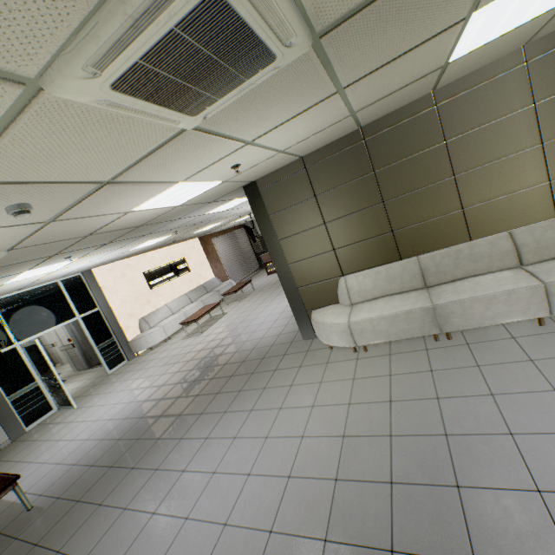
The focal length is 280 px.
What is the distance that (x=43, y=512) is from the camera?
3.74 m

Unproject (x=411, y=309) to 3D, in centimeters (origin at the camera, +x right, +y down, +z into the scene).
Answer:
(193, 46, 399)

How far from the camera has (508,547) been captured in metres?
1.75

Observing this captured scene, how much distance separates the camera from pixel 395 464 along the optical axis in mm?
2531

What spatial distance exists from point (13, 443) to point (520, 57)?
1159 cm

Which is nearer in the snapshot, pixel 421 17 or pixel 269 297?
pixel 421 17

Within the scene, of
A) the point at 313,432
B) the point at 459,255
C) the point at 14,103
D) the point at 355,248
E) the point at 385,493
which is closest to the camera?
the point at 14,103

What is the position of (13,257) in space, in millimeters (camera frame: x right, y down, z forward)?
(-3600, -266, 3783)

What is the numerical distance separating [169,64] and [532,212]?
478 cm

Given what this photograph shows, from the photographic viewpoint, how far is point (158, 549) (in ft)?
8.59

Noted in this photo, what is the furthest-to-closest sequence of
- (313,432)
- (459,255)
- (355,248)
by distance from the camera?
(355,248) > (459,255) > (313,432)

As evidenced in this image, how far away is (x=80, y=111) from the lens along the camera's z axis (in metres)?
1.42

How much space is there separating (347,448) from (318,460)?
1.05 ft

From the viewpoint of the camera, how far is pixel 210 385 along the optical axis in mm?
5422

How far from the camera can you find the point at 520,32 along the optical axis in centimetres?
285

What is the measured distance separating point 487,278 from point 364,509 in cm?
331

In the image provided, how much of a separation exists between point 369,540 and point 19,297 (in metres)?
9.32

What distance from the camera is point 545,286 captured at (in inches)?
132

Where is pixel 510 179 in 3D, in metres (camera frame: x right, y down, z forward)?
(3.21, -1.34, 3.82)

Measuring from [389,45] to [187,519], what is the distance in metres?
4.55

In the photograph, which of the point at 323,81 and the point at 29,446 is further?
the point at 29,446

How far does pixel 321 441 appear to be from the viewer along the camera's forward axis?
310cm

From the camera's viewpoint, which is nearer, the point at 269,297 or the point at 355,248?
the point at 355,248
